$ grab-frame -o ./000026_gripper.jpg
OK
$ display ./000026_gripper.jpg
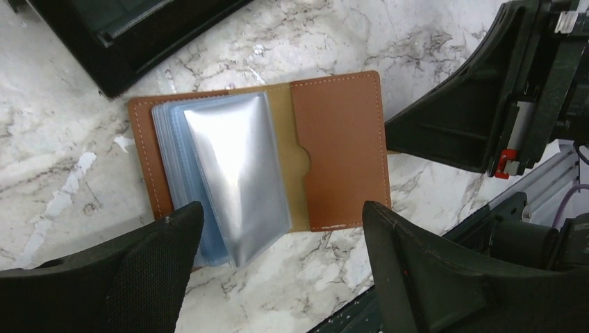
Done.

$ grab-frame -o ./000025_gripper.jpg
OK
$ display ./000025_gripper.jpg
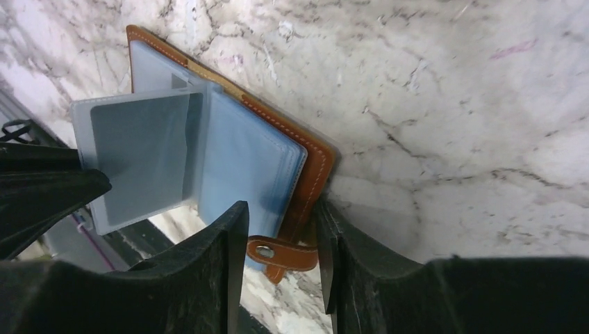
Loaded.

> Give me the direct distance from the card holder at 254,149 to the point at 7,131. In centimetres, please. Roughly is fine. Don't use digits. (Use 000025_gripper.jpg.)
fifty-three centimetres
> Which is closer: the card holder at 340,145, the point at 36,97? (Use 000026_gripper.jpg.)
the point at 36,97
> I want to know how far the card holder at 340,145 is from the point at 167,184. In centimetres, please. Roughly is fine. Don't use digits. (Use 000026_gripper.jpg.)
eleven centimetres
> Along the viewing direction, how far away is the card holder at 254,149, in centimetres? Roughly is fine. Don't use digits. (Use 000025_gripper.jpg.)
fifteen centimetres
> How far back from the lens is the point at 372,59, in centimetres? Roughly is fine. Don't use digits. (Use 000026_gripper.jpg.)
twenty-six centimetres
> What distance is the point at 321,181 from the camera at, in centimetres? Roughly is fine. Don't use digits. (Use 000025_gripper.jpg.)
fourteen centimetres
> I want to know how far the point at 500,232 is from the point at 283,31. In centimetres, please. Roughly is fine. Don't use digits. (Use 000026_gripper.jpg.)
thirty-four centimetres
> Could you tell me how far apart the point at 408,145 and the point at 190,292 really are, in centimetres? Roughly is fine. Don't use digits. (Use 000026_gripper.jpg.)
eighteen centimetres
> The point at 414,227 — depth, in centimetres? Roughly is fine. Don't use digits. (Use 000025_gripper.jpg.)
thirteen centimetres
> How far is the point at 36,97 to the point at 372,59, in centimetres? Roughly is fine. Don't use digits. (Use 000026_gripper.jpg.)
twenty-three centimetres
